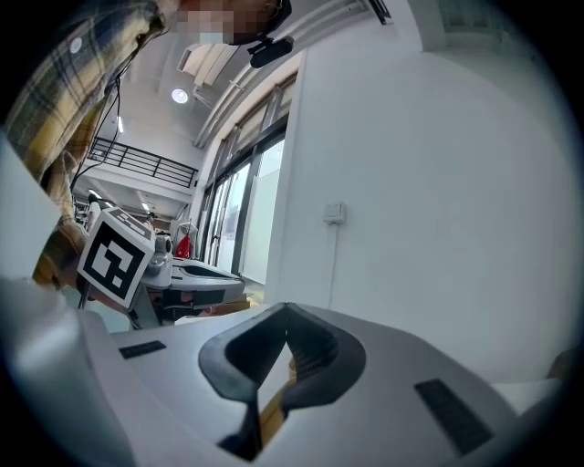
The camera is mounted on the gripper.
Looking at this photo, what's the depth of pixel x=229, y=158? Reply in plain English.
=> I'd say 8.5 feet.
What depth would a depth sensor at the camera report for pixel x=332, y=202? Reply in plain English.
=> Maybe 1.9 feet.
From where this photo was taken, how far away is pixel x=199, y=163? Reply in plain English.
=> Its depth is about 13.9 feet.
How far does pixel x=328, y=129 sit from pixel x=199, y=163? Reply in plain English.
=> Roughly 17.6 feet in a straight line.
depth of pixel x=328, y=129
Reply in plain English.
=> 2.3 feet or so.
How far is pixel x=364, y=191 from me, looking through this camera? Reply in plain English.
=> 1.7 feet or so.
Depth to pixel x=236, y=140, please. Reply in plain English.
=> About 10.3 feet.
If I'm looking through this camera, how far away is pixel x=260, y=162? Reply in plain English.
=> 6.2 feet from the camera.
